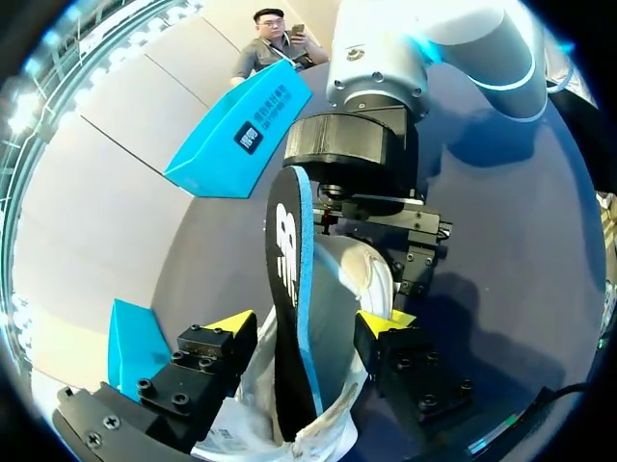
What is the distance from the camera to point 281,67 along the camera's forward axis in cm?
37.3

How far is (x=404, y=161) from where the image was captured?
109mm

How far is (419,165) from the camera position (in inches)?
8.97

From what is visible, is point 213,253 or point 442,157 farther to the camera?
point 213,253

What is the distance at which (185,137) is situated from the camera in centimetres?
138.1

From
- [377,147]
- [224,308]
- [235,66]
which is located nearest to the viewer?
[377,147]

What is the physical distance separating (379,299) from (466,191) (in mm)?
182

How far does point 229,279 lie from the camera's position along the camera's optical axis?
326 mm

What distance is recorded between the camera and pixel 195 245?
446 millimetres

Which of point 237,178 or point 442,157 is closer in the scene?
point 442,157

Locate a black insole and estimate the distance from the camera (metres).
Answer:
(290,279), 0.102 metres

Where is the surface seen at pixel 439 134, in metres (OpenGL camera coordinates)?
(0.194, 0.149, -0.226)

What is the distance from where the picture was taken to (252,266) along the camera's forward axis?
1.020 feet

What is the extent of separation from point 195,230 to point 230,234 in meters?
0.178

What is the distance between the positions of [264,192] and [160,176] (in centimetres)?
145.9

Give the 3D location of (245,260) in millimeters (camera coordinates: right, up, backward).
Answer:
(-102, -41, -325)

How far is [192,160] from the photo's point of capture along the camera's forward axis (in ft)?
0.974

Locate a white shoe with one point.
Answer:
(342, 279)

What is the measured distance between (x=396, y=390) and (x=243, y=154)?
0.411 metres
